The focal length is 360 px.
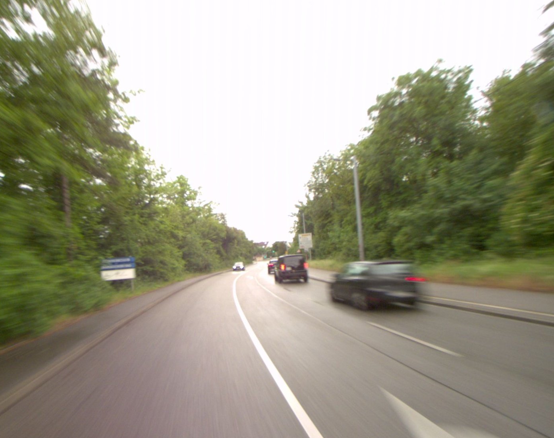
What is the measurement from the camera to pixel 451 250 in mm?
21616

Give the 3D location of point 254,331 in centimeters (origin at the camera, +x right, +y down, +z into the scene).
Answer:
(-59, 275, 872)

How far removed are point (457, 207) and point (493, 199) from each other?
166cm

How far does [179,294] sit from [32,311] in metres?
13.3

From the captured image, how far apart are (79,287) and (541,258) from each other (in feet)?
59.1

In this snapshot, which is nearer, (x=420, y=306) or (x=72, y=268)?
(x=420, y=306)

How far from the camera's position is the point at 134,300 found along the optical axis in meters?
14.8

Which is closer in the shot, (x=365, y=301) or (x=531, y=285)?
(x=365, y=301)

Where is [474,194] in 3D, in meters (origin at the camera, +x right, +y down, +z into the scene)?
(10.18, -1.09, 22.85)

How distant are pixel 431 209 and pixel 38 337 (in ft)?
75.3

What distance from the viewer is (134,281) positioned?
1985cm

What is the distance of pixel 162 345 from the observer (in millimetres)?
7015

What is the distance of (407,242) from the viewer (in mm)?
25029

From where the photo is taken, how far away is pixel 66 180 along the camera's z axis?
769cm

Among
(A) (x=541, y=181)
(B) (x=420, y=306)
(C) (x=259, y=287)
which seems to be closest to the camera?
(B) (x=420, y=306)

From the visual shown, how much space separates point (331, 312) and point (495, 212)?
1381 cm

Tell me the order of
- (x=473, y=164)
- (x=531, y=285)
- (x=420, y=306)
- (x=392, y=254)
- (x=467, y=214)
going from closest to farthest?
(x=420, y=306) < (x=531, y=285) < (x=467, y=214) < (x=473, y=164) < (x=392, y=254)

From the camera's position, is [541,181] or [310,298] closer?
[310,298]

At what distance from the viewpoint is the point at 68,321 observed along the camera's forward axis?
8.58 metres

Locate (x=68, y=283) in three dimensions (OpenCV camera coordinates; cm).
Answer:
(-662, 197, 1022)

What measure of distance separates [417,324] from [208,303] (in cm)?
834

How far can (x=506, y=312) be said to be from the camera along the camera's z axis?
1061 centimetres

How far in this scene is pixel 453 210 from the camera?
2176 centimetres
